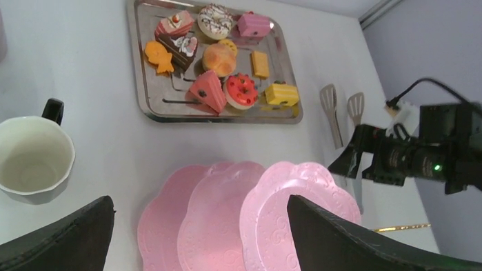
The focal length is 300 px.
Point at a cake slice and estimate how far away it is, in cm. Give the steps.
Pixel: (205, 89)
Opposite edges: (202, 102), (220, 82)
Size in the image = sqrt((220 - 202)^2 + (102 - 82)^2) = 27 px
Actual size ≈ 4.6 cm
Distance = focal length * actual size / size in the image = 300 * 4.6 / 27 = 51.1 cm
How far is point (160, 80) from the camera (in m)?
0.52
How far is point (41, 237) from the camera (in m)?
0.09
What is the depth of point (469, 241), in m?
0.71
